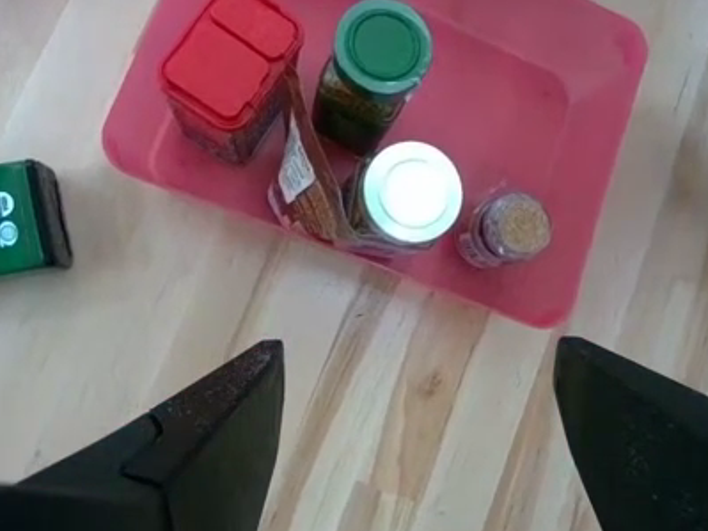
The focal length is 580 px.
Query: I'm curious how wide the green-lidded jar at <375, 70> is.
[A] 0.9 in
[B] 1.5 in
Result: [B] 1.5 in
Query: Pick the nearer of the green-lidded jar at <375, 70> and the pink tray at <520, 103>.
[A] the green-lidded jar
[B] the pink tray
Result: [A] the green-lidded jar
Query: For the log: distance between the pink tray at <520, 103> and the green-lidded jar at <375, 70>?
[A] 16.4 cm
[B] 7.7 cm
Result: [A] 16.4 cm
